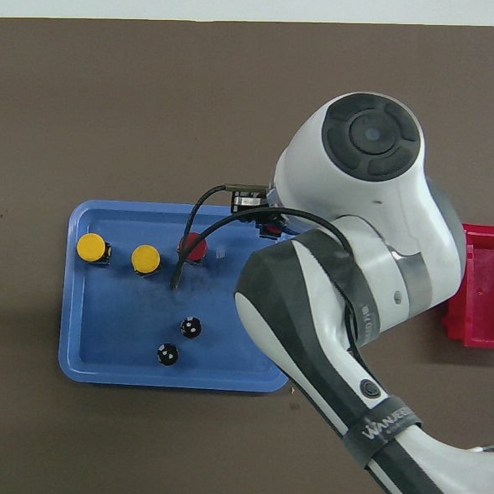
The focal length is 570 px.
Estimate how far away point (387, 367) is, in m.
0.842
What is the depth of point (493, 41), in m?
0.893
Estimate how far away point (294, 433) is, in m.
0.832
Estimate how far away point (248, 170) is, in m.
0.876
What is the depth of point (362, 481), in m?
0.818
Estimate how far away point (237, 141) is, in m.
0.881
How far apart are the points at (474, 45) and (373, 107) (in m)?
0.630
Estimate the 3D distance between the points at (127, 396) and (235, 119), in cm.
45.2
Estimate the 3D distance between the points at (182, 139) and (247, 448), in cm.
47.2
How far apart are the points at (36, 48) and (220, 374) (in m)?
0.575
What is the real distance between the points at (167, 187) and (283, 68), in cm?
26.0
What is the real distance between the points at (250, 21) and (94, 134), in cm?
30.5
